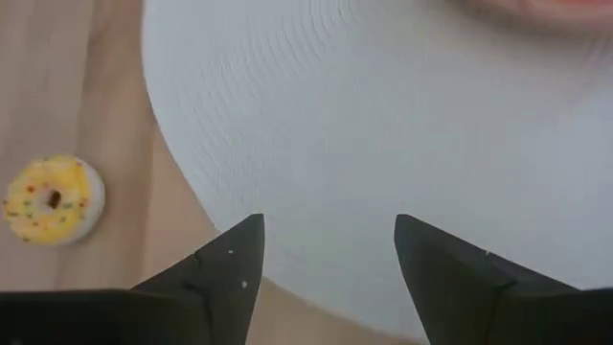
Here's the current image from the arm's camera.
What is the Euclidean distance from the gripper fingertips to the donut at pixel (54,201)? roughly 6.0in
